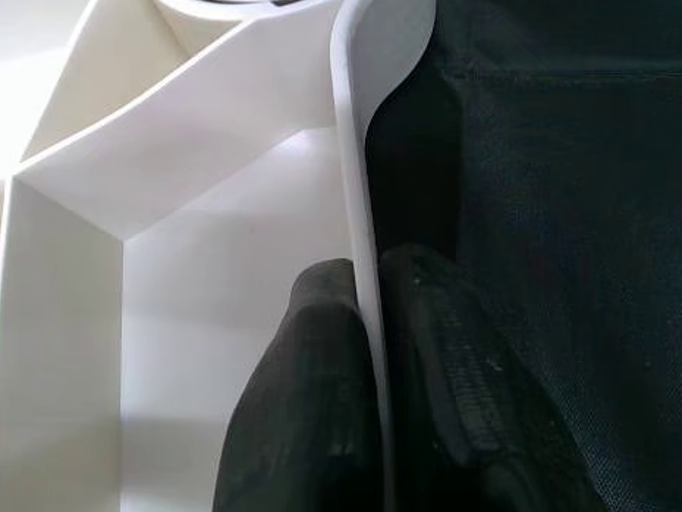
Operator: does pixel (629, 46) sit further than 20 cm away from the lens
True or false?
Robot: false
